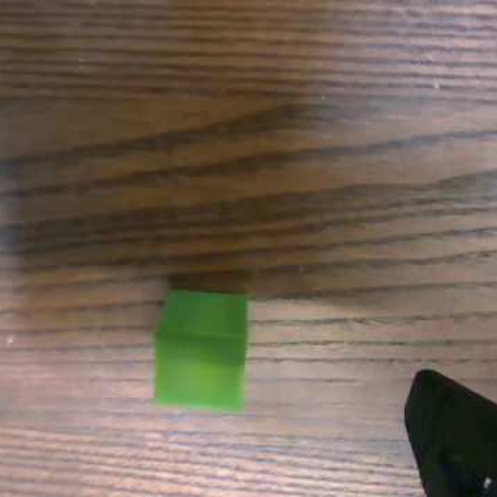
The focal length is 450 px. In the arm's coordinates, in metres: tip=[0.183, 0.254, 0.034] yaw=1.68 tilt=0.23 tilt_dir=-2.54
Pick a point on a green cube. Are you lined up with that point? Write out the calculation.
Green cube: pixel (200, 349)
Spot straight below the gripper: (199, 339)
Error right in the image: about 0.001 m
Error up in the image: about -0.002 m
Image right, in the arm's axes = (cos(yaw), sin(yaw)) = (cos(1.68), sin(1.68)) = (-0.109, 0.994)
Image up, in the arm's axes = (-sin(yaw), cos(yaw)) = (-0.994, -0.109)
Move = error right * image right + error up * image up = 0.001 * (-0.109, 0.994) + (-0.002) * (-0.994, -0.109) = (0.002, 0.001) m
Target = tip + move = (0.183, 0.254) + (0.002, 0.001) = (0.185, 0.255) m
Distance to move = sqrt(0.002^2 + 0.001^2) = 0.002 m
Lined up (within 0.02 m)? 0.002 < 0.02, so yes
